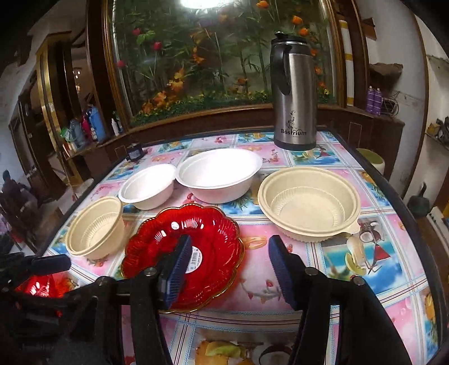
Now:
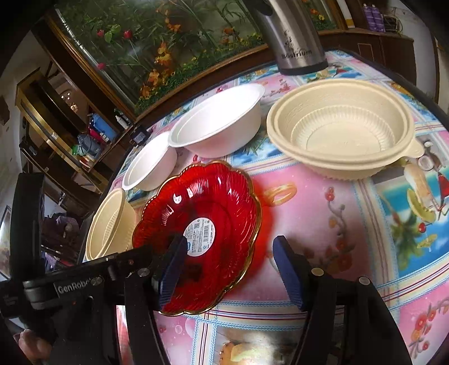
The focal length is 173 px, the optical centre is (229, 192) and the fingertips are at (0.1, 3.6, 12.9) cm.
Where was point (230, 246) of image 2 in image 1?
[213, 270]
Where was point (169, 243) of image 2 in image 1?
[160, 258]
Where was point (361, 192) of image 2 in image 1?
[311, 251]
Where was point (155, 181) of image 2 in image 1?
[151, 204]
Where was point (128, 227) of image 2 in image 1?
[118, 235]
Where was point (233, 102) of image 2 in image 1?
[234, 164]
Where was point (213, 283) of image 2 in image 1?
[199, 294]
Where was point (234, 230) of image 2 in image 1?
[217, 260]
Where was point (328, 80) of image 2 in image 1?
[310, 168]
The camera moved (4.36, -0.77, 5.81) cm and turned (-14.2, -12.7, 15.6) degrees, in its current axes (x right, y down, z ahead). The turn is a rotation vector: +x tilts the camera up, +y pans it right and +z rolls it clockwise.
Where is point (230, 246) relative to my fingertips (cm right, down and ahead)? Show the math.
Same point in image 1: (213, 270)
Lens distortion: small
Without the rotation = (213, 270) rotated by (14.2, 12.7, -15.6) degrees = (266, 220)
Parallax in x = 266 − 230 = 36 px
Pixels from centre = 266 − 229 = 37 px
Depth = (focal length × move right − pixels from centre × move ahead) / parallax = (173 × 4.36 − 37 × 5.81) / 36 = (754.28 − 214.97) / 36 = 539.31 / 36 = 15.0 cm
Right of the camera = (x − centre x) × depth / focal length = (230 − 229) × 15.0 / 173 = 0.1 cm
Down from the camera = (y − centre y) × depth / focal length = (246 − 192) × 15.0 / 173 = 4.7 cm
From the fingertips = (right, down, depth) − fingertips = (0.1, 4.7, 15.0) − (0.1, 3.6, 12.9) = (0.0, 1.1, 2.1) cm
Between the fingers? no
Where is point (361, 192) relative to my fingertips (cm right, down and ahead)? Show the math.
Same point in image 1: (311, 251)
Lens distortion: too large to triangulate
Depth ≈ 11.5 cm
Right of the camera ≈ 11.2 cm
Down from the camera ≈ 0.0 cm
From the fingertips = (right, down, depth) − fingertips = (11.2, 0.0, 11.5) − (0.1, 3.6, 12.9) = (11.1, -3.6, -1.4) cm
Between the fingers? no
